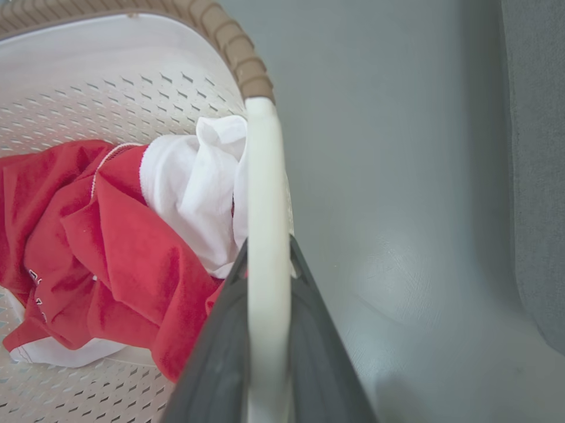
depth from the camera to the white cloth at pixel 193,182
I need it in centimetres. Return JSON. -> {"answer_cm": 16.2}
